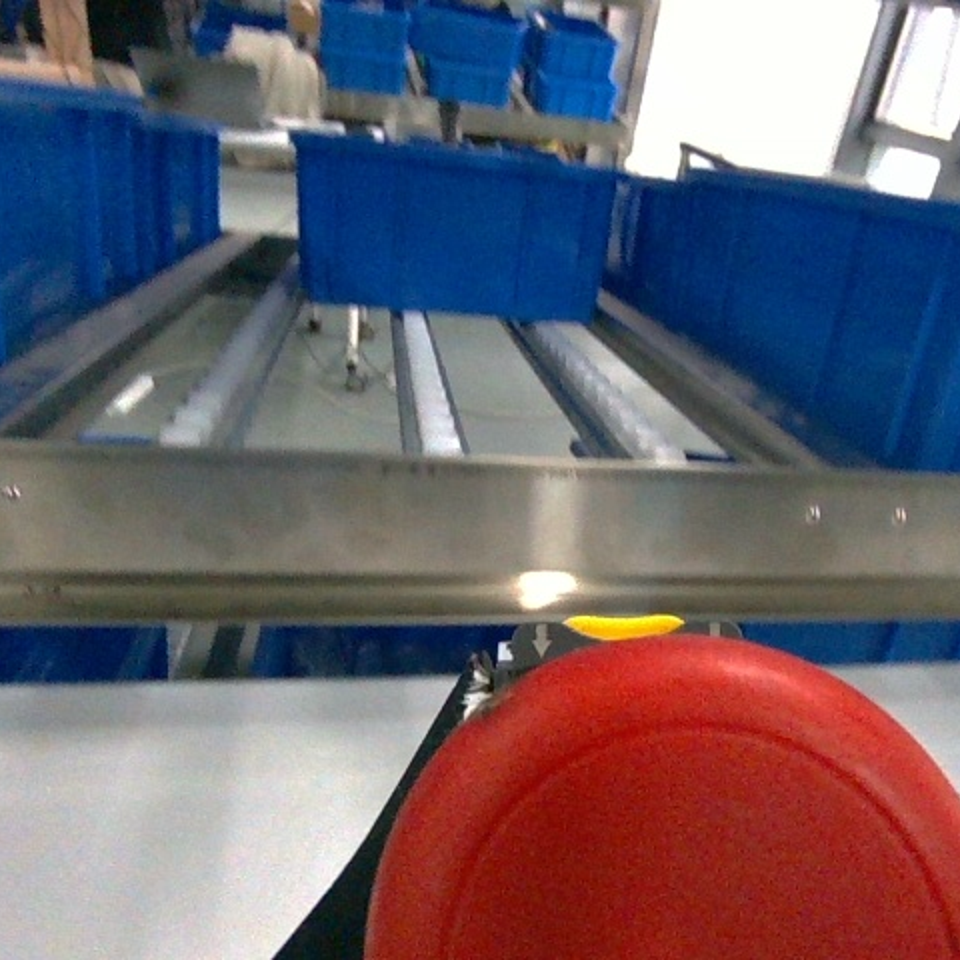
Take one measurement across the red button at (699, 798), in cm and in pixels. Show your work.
True span ≈ 5.0 cm
Edge pixels: (407, 798), (959, 798)
Span in pixels = 959 − 407 = 552 px
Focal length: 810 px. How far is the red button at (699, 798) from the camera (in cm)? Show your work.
Depth = focal length × true span ÷ span in pixels = 810 × 5.0 ÷ 552 = 7.3 cm
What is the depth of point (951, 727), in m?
0.547
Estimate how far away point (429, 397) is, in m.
0.596
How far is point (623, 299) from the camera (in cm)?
101.6
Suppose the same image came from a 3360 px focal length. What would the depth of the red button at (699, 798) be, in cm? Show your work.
Depth = focal length × true span ÷ span in pixels = 3360 × 5.0 ÷ 552 = 30.4 cm
